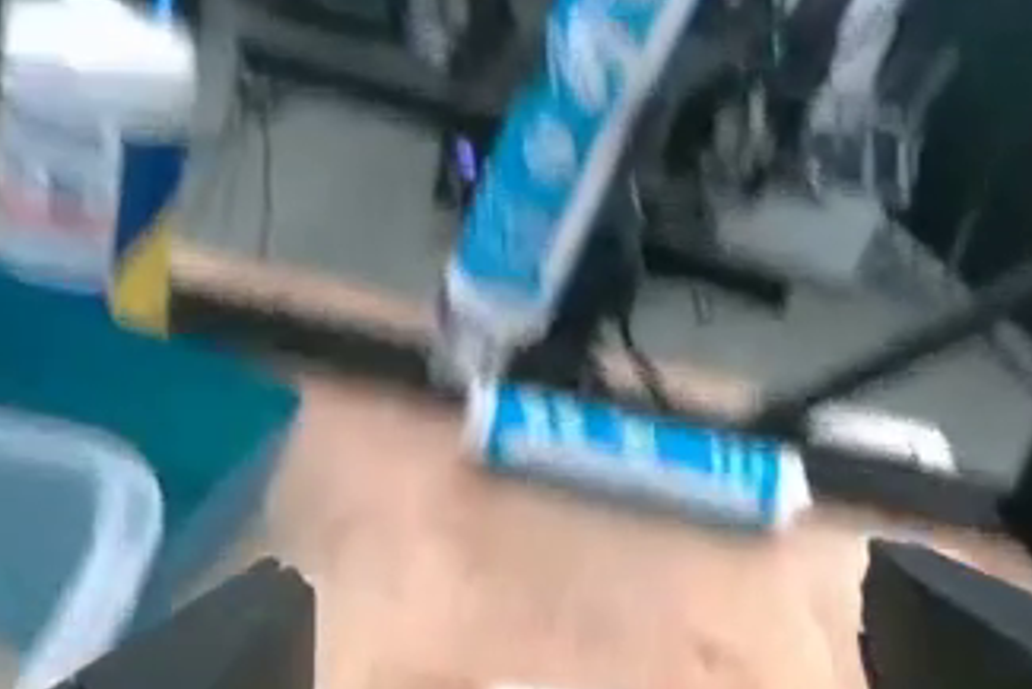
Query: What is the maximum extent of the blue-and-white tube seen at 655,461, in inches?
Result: 8.5 in.
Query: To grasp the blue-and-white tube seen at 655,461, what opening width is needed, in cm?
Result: 5.4 cm.
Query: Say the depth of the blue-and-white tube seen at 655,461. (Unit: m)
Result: 0.640 m.
